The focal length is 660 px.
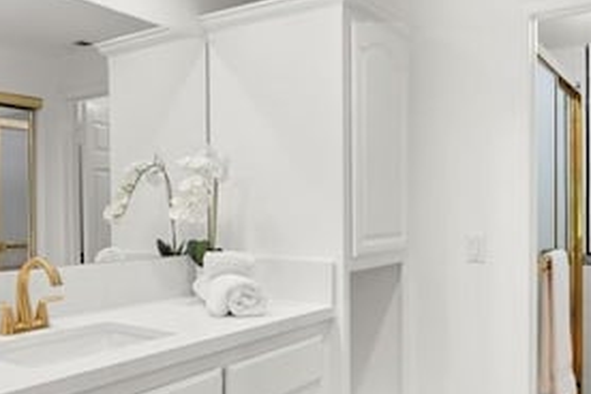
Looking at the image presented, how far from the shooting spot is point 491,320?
8.17ft

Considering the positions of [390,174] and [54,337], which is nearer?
[54,337]

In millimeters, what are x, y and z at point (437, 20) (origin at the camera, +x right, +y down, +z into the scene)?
(556, -693, 2627)

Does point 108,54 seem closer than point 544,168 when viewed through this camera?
Yes

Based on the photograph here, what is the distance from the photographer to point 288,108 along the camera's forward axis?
2.27 m

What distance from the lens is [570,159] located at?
3.81 metres

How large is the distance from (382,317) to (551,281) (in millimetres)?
855

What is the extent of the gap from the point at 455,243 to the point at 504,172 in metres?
0.33

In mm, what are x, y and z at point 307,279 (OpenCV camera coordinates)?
(37, 278, 2211)

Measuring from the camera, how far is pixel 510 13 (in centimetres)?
248

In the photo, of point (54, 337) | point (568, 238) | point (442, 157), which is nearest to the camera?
point (54, 337)

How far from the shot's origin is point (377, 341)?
2689mm

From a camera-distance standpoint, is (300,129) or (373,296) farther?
(373,296)

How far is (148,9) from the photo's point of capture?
2.30m

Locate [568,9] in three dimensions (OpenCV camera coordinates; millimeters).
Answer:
(964, -662, 2386)

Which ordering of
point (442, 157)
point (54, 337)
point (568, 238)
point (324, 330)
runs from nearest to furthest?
point (54, 337)
point (324, 330)
point (442, 157)
point (568, 238)

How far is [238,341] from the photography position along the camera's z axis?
1746 mm

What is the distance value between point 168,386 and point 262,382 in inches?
14.7

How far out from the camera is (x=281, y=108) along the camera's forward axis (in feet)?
7.50

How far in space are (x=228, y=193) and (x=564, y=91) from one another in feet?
6.80

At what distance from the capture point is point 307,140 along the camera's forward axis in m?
2.23

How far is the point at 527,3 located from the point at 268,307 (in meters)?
1.45

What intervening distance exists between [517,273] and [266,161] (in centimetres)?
100
